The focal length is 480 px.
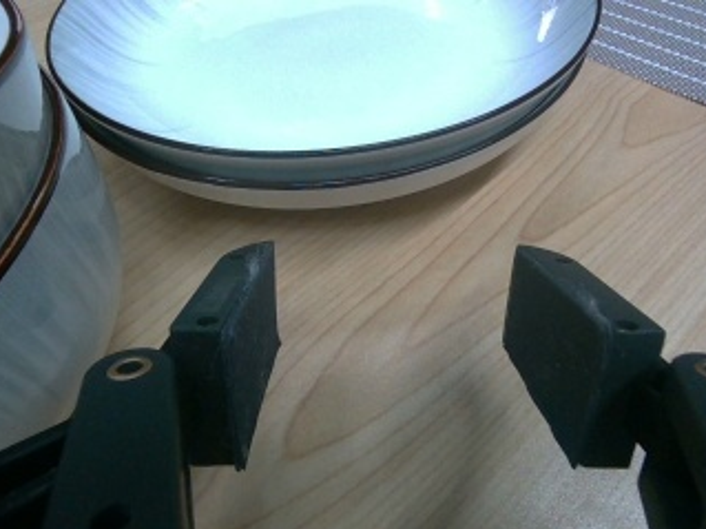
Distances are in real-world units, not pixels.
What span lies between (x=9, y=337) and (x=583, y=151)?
16.7 cm

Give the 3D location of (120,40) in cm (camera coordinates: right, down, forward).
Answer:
(-8.7, -8.4, 17.9)

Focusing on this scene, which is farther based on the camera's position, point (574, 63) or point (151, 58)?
point (151, 58)

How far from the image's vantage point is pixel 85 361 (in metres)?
0.09

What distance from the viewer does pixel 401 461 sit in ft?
0.35

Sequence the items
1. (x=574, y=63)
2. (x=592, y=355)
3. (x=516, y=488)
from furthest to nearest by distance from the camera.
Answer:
(x=574, y=63)
(x=516, y=488)
(x=592, y=355)

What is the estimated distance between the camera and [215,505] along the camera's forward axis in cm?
10.3

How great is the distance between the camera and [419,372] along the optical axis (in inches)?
4.70

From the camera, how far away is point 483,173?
160 mm

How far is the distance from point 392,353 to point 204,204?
0.08m

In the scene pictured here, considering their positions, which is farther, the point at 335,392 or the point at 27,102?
the point at 335,392

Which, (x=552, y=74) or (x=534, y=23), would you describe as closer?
(x=552, y=74)

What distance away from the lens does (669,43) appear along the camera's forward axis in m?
0.20

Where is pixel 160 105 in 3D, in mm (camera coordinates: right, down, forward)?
(-66, -55, 164)

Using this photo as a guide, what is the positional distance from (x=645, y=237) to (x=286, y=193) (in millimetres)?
105

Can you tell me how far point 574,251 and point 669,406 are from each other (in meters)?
0.08

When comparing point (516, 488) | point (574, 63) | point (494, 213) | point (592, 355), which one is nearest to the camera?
point (592, 355)

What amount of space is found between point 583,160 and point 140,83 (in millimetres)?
156

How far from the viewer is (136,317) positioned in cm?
13.4

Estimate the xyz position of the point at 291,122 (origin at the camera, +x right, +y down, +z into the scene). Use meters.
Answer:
(-0.021, -0.048, 0.164)

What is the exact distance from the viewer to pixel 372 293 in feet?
0.44

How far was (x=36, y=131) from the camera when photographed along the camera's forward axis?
0.245ft
